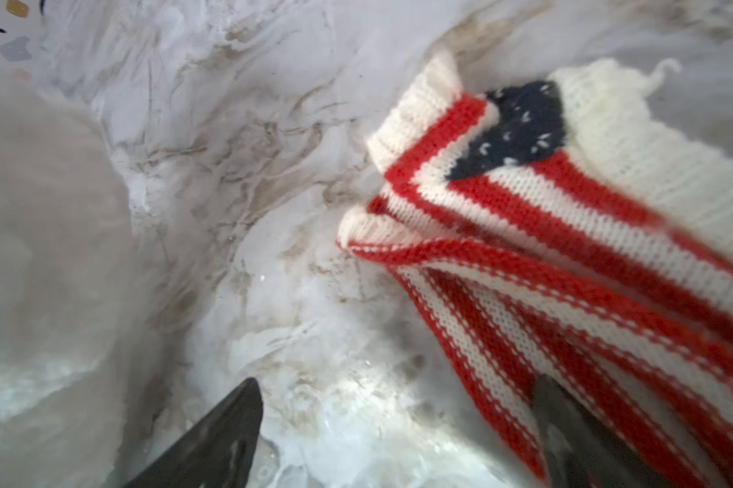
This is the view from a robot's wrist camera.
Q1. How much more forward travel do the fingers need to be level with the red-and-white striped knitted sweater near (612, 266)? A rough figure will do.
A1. I'd say 1 cm.

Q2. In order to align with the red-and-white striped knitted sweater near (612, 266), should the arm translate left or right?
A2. Hmm, right.

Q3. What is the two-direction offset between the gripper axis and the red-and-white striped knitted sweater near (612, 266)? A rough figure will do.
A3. Move 6 cm right and 4 cm up.

